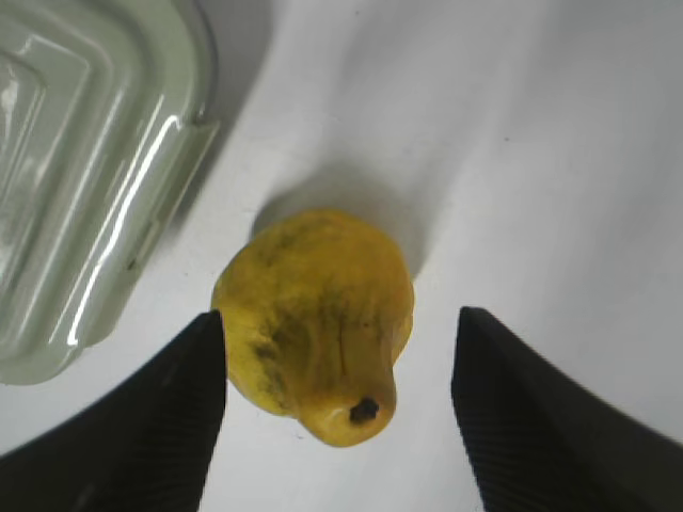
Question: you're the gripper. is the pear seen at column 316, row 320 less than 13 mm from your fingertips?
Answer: Nope.

